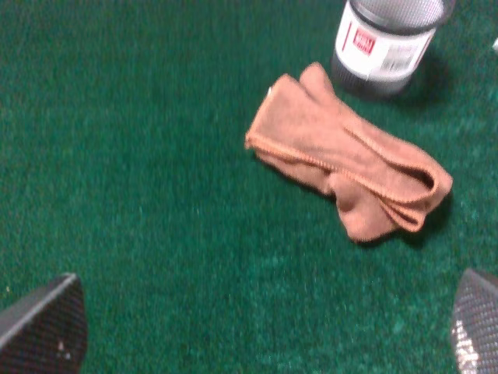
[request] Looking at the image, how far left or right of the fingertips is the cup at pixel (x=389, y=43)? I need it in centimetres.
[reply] Right by 10.8 cm.
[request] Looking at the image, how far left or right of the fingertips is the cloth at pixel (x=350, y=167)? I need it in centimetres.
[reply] Right by 7.4 cm.
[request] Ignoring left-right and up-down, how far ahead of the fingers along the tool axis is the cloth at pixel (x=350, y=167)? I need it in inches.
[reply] 9.5 in.
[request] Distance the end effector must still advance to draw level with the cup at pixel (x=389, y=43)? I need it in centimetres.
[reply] 29.5 cm.
